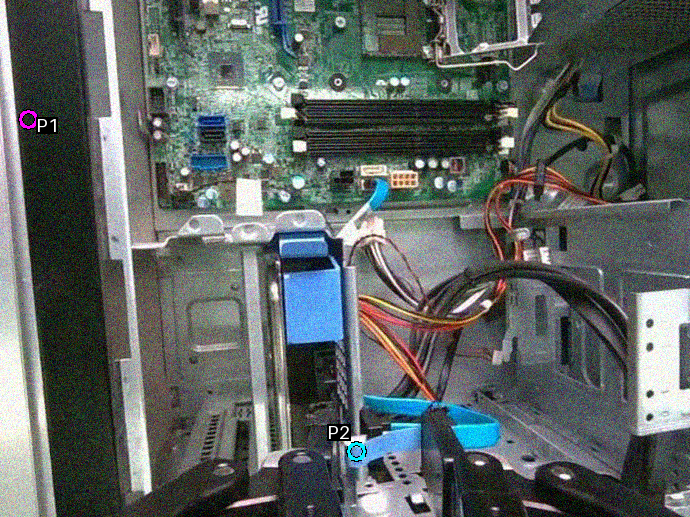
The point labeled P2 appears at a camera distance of 149 mm.
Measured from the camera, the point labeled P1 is 132 mm away.
